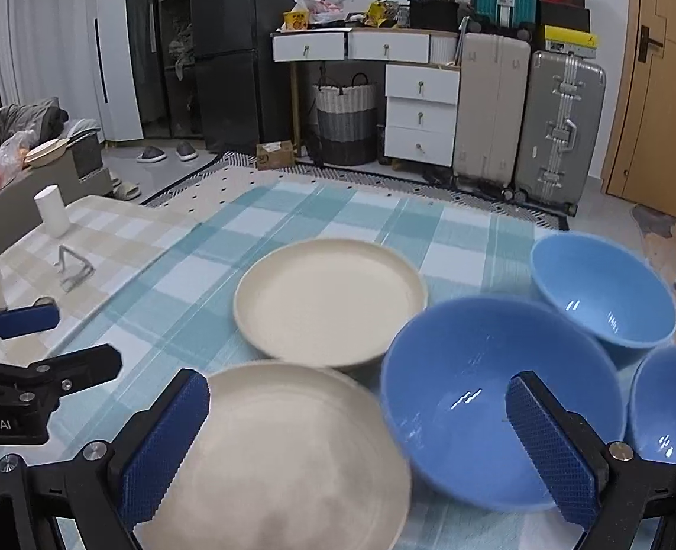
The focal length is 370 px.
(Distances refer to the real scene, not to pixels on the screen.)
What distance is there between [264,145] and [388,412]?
223.2cm

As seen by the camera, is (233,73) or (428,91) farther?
(233,73)

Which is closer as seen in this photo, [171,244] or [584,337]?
[584,337]

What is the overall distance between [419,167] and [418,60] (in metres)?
0.683

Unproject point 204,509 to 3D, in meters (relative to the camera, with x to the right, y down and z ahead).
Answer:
(-0.114, 0.194, 0.242)

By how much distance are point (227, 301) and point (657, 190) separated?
271.8 cm

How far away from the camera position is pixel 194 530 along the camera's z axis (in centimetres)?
22.5

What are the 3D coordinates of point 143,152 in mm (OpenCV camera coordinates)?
(-1661, -1026, 2641)

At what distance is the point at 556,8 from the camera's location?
3.966 feet

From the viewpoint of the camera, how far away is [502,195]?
1800 mm

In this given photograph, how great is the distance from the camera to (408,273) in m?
0.468

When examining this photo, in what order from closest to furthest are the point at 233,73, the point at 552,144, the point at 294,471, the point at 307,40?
the point at 294,471 < the point at 552,144 < the point at 307,40 < the point at 233,73

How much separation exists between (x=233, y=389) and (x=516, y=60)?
181.6 cm

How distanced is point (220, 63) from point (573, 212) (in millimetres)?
2381

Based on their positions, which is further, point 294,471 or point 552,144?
point 552,144

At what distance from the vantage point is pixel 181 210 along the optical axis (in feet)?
6.029

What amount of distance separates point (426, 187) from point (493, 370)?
173.7cm

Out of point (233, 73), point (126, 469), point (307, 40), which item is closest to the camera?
point (126, 469)

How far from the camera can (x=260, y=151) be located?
2.174 meters

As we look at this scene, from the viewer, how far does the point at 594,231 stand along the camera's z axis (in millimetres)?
1573

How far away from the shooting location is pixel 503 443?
273 mm

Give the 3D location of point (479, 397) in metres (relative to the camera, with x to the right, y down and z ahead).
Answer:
(0.130, 0.115, 0.307)

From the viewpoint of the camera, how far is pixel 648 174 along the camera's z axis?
1.713 m
